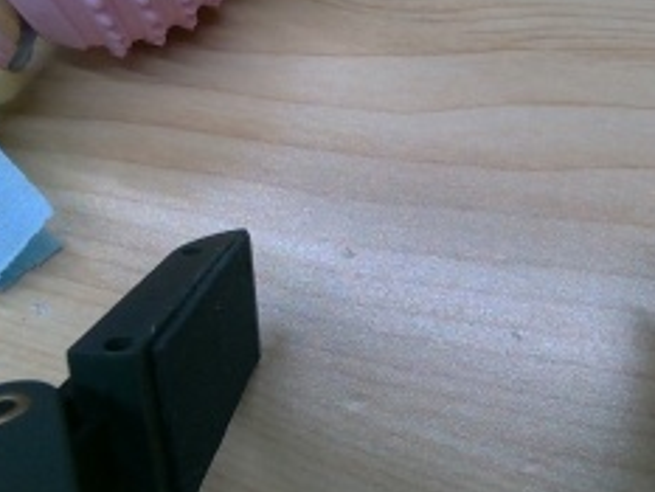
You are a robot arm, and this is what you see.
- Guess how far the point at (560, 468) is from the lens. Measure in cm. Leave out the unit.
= 8.9
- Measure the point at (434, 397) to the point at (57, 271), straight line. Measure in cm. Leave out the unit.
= 7.2
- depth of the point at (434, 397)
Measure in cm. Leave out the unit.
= 9.7
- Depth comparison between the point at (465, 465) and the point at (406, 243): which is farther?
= point at (406, 243)
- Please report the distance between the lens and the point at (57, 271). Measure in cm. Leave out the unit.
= 11.9
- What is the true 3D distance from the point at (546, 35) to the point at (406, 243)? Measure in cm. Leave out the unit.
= 6.3
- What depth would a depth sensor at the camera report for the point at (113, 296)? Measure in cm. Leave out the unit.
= 11.3
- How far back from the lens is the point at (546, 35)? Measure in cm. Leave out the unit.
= 13.3
